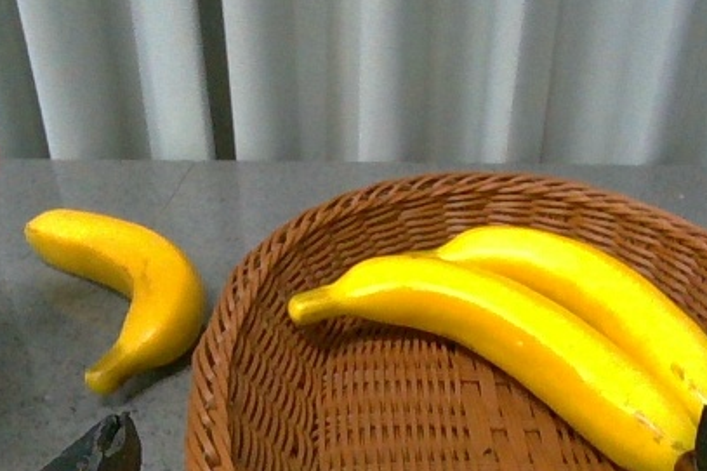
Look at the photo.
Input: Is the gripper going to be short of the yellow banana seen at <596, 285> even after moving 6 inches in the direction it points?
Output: yep
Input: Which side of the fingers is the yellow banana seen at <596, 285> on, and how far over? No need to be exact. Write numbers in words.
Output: five inches to the right
